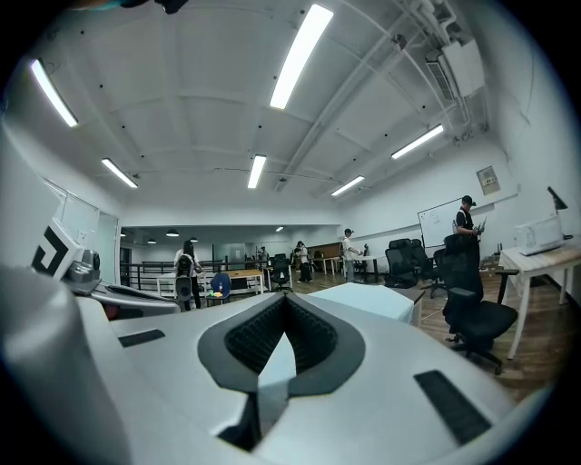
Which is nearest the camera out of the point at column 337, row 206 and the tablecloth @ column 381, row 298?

tablecloth @ column 381, row 298

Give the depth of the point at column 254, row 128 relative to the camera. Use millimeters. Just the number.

2377

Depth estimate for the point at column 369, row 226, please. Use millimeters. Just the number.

4331

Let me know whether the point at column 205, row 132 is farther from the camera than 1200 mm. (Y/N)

Y

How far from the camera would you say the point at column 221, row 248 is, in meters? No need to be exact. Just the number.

5.58

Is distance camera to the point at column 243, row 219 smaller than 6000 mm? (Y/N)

Y

